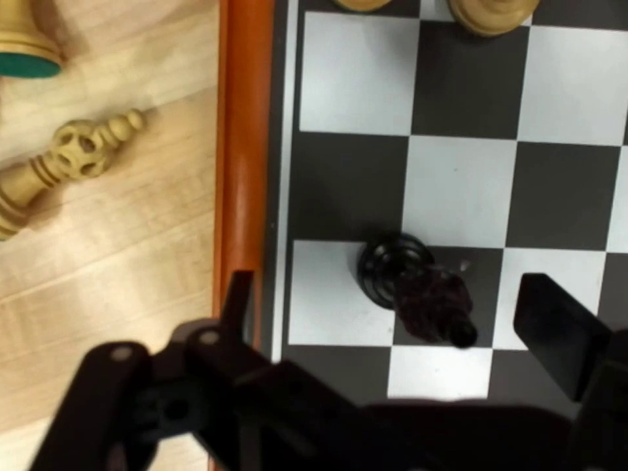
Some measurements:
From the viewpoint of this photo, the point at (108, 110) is 18.1 cm away.
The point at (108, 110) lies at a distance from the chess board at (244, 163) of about 5.8 cm.
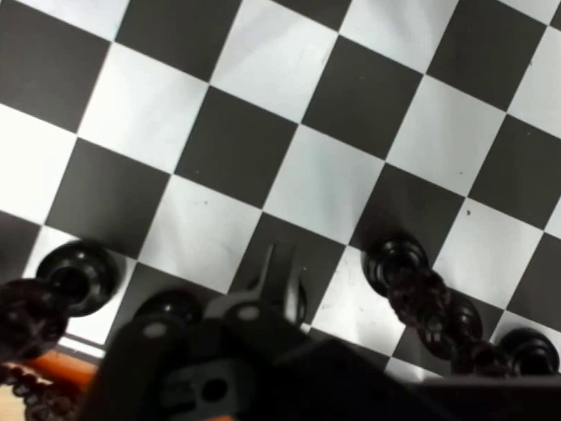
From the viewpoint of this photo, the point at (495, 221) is 21.7 cm away.
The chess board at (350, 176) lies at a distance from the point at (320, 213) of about 2.0 cm.
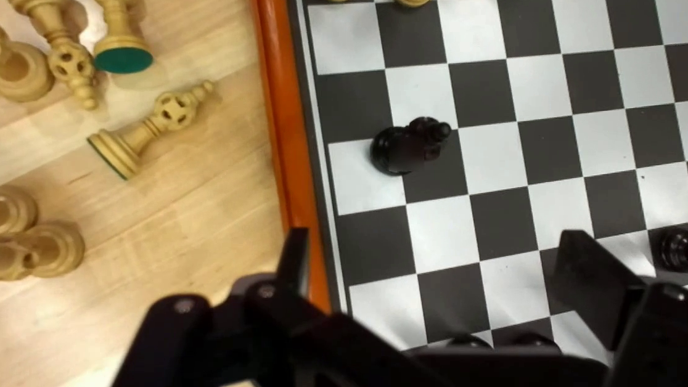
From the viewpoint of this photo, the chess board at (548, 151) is 27.7 cm away.
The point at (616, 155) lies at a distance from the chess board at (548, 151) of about 5.0 cm.
